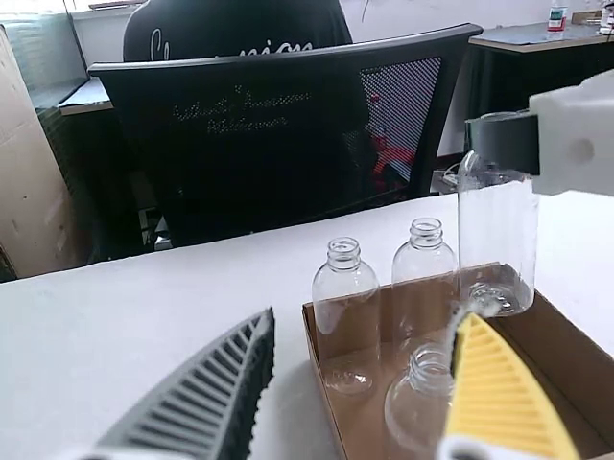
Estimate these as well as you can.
### Please report the distance between the lens and the point at (x=310, y=60). I need it in cm.
60.2

